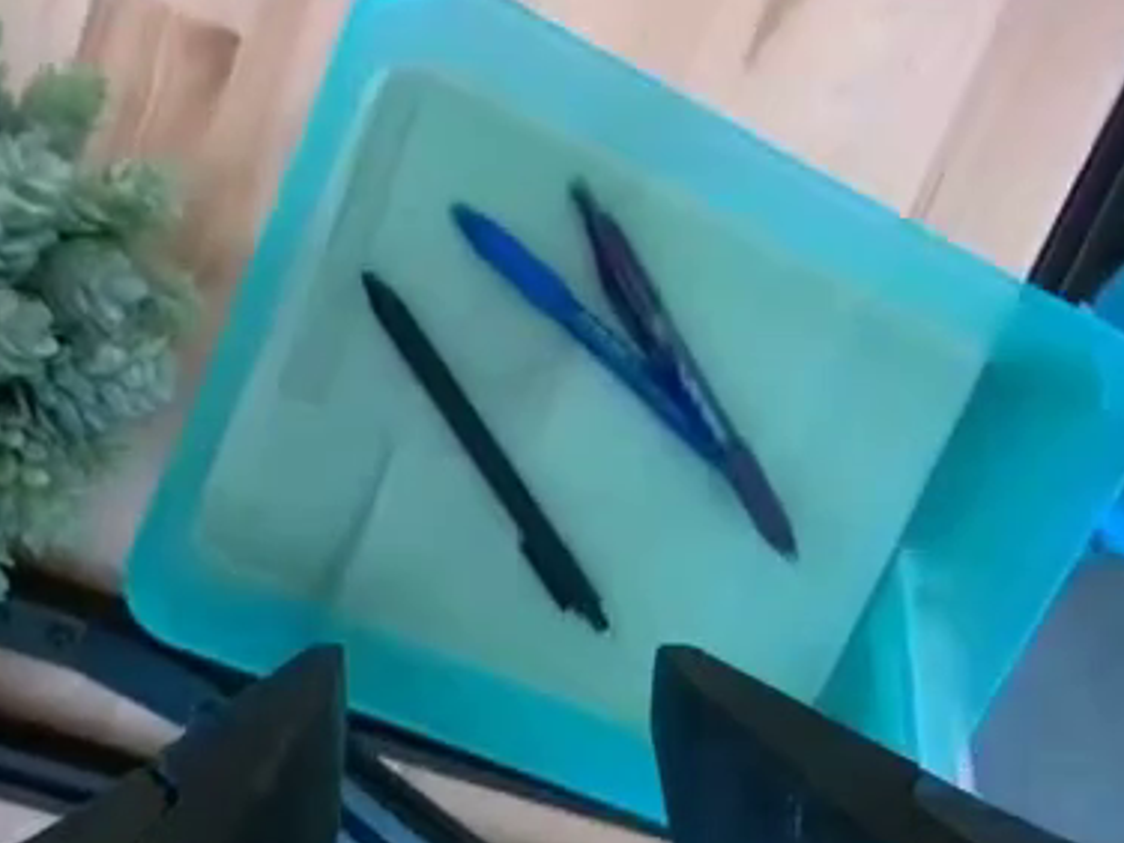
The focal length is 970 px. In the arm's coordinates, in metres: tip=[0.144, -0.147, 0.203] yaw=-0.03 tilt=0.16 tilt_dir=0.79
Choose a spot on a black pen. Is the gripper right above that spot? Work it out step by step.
Black pen: pixel (551, 560)
Spot straight below the gripper: (388, 430)
Error right in the picture ≈ 0.056 m
Error up in the picture ≈ -0.046 m
Picture right, in the arm's axes = (cos(yaw), sin(yaw)) = (cos(-0.03), sin(-0.03)) = (1.000, -0.030)
Picture up, in the arm's axes = (-sin(yaw), cos(yaw)) = (0.030, 1.000)
Move = error right · picture right + error up · picture up = 0.056 · (1.000, -0.030) + (-0.046) · (0.030, 1.000) = (0.055, -0.048) m
New position = tip + move = (0.144, -0.147) + (0.055, -0.048) = (0.199, -0.195) m
Length of the move = √(0.055² + (-0.048)²) = 0.073 m
Lined up (within 0.02 m)? 0.073 ≥ 0.02, so no
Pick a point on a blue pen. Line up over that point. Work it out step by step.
Blue pen: pixel (503, 252)
Spot straight below the gripper: (388, 430)
Error right in the picture ≈ 0.037 m
Error up in the picture ≈ 0.057 m
Picture right, in the arm's axes = (cos(yaw), sin(yaw)) = (cos(-0.03), sin(-0.03)) = (1.000, -0.030)
Picture up, in the arm's axes = (-sin(yaw), cos(yaw)) = (0.030, 1.000)
Move = error right · picture right + error up · picture up = 0.037 · (1.000, -0.030) + 0.057 · (0.030, 1.000) = (0.039, 0.056) m
New position = tip + move = (0.144, -0.147) + (0.039, 0.056) = (0.183, -0.091) m
Length of the move = √(0.039² + 0.056²) = 0.068 m
Lined up already (within 0.02 m)? 0.068 ≥ 0.02, so no
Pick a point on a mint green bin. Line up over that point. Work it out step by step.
Mint green bin: pixel (949, 408)
Spot straight below the gripper: (388, 430)
Error right in the picture ≈ 0.201 m
Error up in the picture ≈ 0.005 m
Picture right, in the arm's axes = (cos(yaw), sin(yaw)) = (cos(-0.03), sin(-0.03)) = (1.000, -0.030)
Picture up, in the arm's axes = (-sin(yaw), cos(yaw)) = (0.030, 1.000)
Move = error right · picture right + error up · picture up = 0.201 · (1.000, -0.030) + 0.005 · (0.030, 1.000) = (0.201, -0.001) m
New position = tip + move = (0.144, -0.147) + (0.201, -0.001) = (0.345, -0.148) m
Length of the move = √(0.201² + (-0.001)²) = 0.201 m
Lined up already (within 0.02 m)? 0.201 ≥ 0.02, so no
